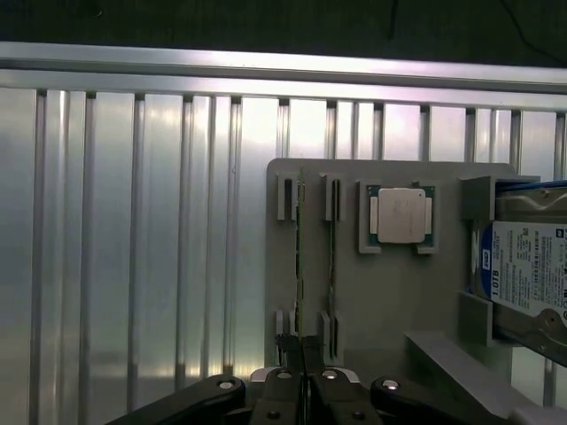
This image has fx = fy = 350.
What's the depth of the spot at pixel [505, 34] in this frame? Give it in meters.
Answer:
1.174
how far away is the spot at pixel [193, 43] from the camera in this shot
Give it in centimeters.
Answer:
111.9
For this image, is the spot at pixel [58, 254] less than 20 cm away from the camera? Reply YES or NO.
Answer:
NO
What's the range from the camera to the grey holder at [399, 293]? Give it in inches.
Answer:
11.3
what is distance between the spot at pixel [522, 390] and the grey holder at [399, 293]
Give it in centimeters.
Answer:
14.2
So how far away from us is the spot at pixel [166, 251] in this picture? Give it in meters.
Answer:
0.288
